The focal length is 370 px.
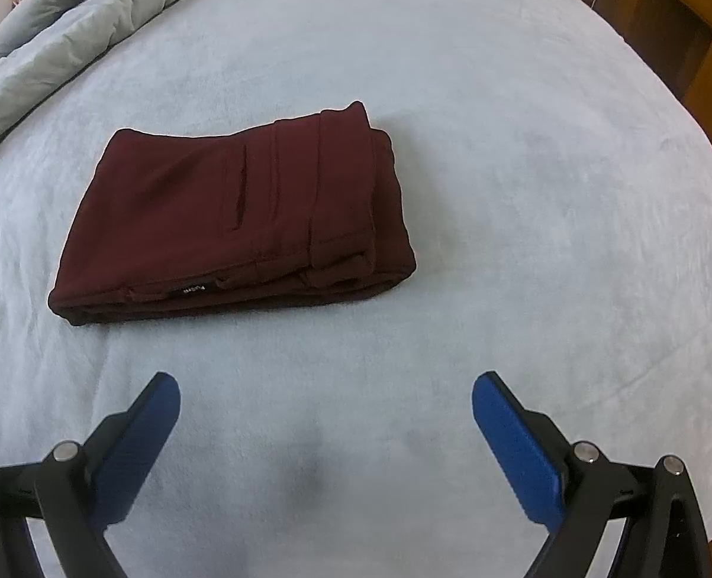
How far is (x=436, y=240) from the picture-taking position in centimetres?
29.4

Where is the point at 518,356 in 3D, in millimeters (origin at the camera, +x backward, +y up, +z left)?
(-248, -50, -121)

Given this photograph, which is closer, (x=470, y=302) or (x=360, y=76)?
(x=470, y=302)

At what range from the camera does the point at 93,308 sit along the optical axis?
0.797 ft

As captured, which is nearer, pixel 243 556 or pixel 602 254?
pixel 243 556

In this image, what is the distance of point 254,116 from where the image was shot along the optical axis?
390 millimetres

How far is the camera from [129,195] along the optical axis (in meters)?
0.285

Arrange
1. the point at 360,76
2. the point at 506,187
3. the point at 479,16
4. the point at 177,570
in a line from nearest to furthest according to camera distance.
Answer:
1. the point at 177,570
2. the point at 506,187
3. the point at 360,76
4. the point at 479,16

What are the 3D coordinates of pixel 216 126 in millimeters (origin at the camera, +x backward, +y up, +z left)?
(-387, 199, 168)

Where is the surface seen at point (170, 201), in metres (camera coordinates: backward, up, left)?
(-0.281, 0.076, 0.161)

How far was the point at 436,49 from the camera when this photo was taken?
433 mm

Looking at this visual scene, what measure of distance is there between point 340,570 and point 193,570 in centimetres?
11.0

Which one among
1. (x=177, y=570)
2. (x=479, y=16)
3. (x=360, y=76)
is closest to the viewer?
(x=177, y=570)

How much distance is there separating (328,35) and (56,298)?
0.517m

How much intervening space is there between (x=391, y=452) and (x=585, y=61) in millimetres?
642

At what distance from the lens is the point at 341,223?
23.2 cm

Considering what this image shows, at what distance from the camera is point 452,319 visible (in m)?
0.263

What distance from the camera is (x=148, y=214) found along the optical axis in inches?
10.91

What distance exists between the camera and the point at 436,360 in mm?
251

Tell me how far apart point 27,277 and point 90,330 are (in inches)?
5.88

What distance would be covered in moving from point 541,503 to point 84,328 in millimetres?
355

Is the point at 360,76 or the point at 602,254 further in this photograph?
the point at 360,76

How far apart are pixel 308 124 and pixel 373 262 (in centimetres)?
15.4
